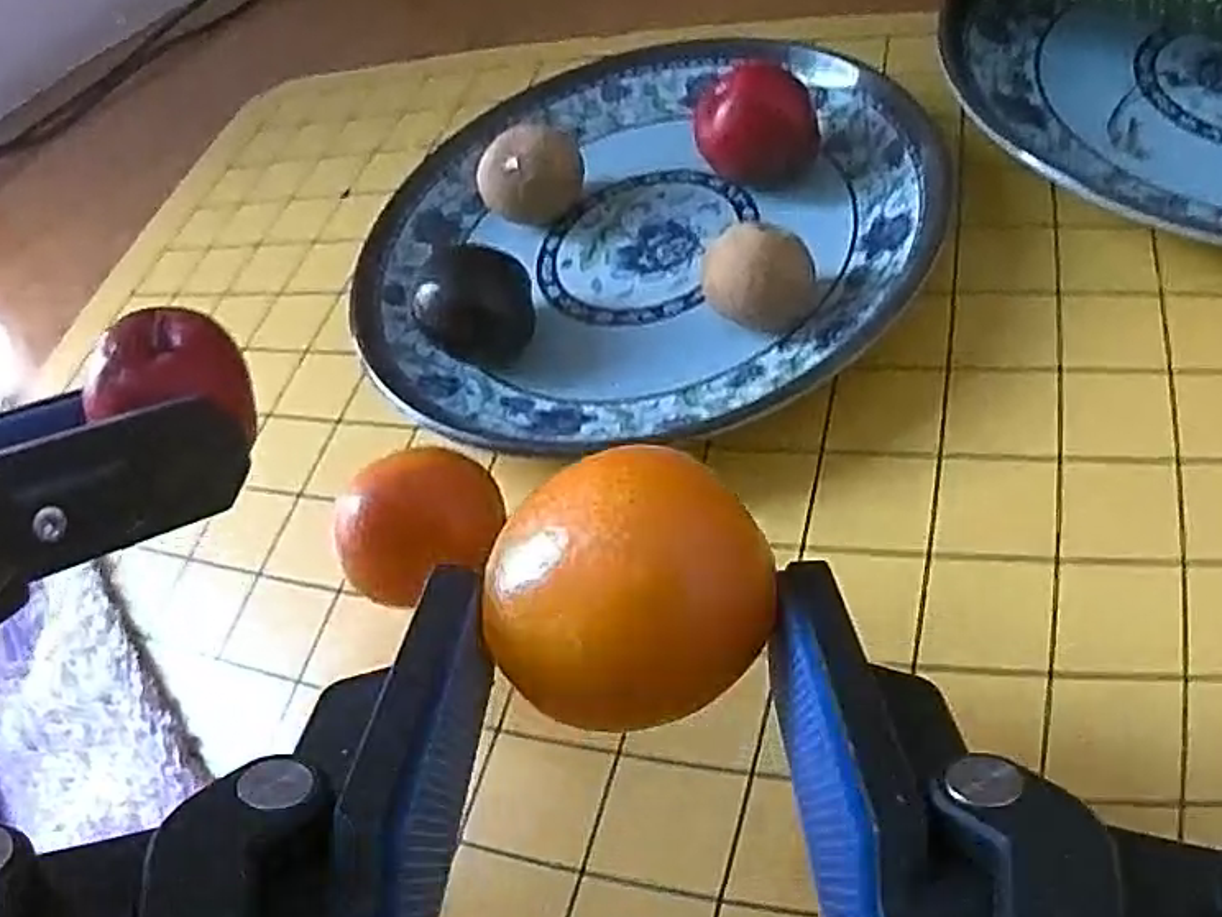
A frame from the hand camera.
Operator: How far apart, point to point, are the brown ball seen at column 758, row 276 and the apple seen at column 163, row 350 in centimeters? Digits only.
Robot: 11.4
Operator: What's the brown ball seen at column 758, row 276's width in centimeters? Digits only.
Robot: 2.4
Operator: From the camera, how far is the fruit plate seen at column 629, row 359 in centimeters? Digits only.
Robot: 22.2
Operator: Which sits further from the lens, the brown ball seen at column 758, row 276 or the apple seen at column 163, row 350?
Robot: brown ball
